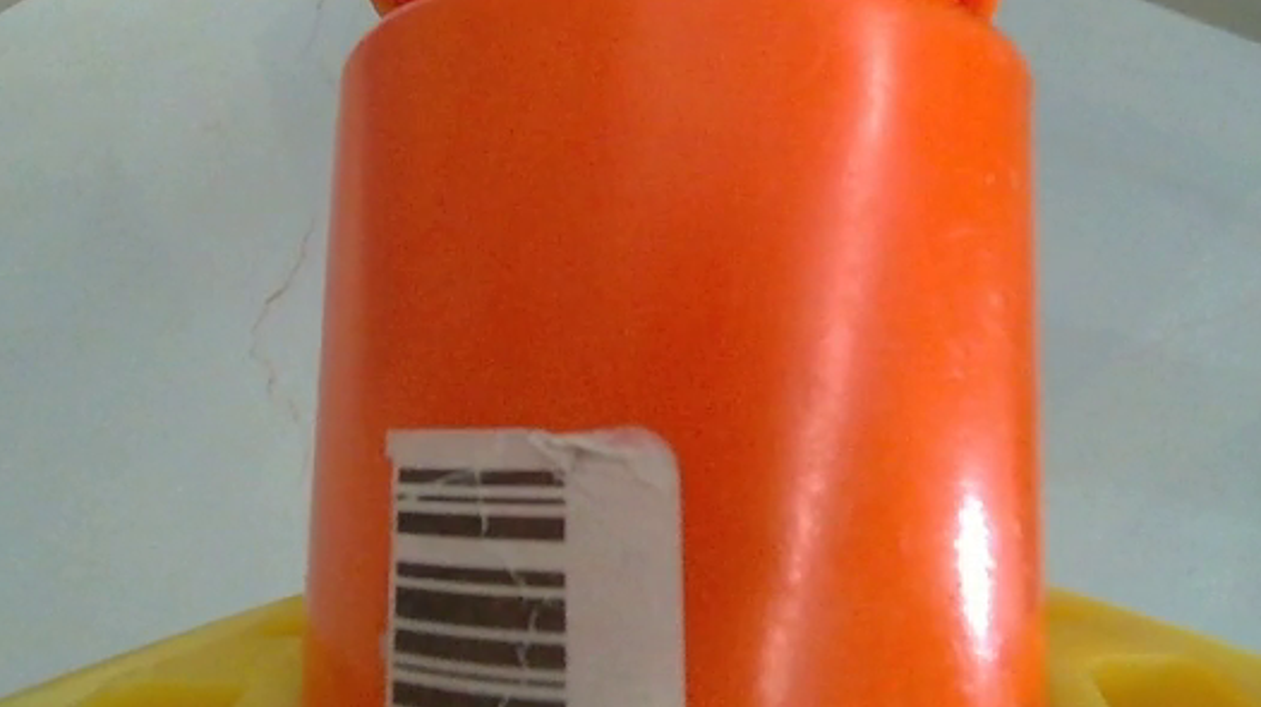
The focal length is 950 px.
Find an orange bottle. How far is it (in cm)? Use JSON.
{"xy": [686, 128], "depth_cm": 5.5}
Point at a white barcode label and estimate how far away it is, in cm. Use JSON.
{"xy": [538, 600], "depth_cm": 5.3}
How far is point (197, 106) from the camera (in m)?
0.433
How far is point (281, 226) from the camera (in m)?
0.394
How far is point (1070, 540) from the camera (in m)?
0.340
